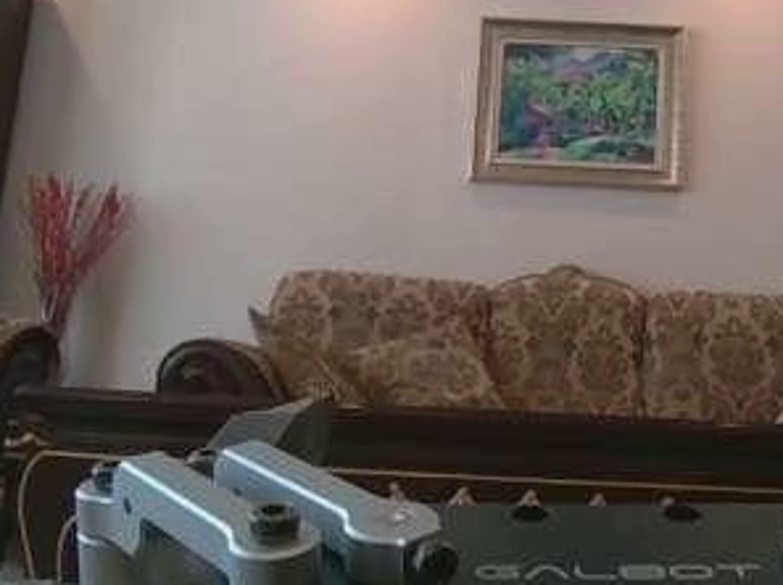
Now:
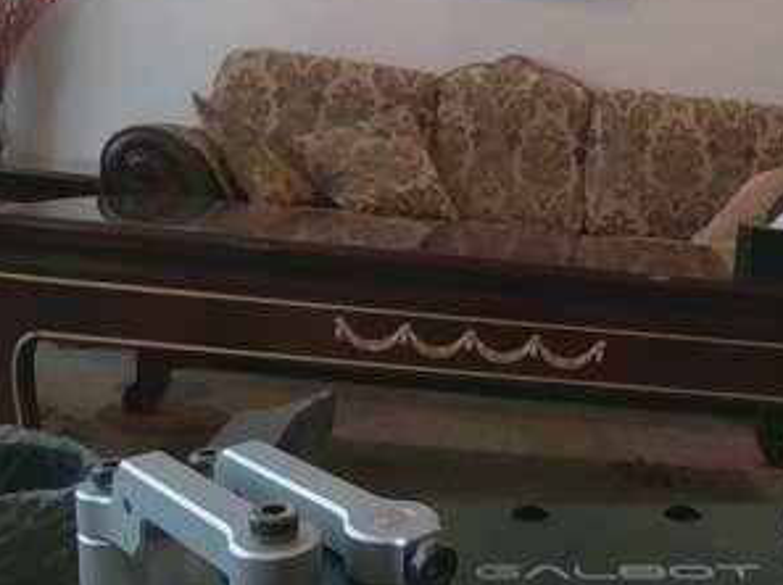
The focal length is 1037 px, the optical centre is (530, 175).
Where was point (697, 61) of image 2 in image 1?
[748, 262]
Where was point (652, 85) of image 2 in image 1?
[704, 285]
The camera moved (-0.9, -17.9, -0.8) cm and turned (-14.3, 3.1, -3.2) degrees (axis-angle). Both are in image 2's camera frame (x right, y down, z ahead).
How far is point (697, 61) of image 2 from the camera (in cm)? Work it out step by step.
Same point in image 1: (748, 262)
Lens distortion: small
With the camera's turn undone = (748, 262) rotated by (14.3, -3.1, 3.2) degrees = (694, 12)
Disparity in y = 12 - 61 = -49 px
Pixels from centre = 12 - 175 = -163 px
Depth = (focal length * move down - pixels from centre * move ahead) / disparity = (1037 * (-17.9) - (-163) * (-0.8)) / (-49) = (-18562.3 - 130.4) / (-49) = -18692.7 / (-49) = 381.5 cm
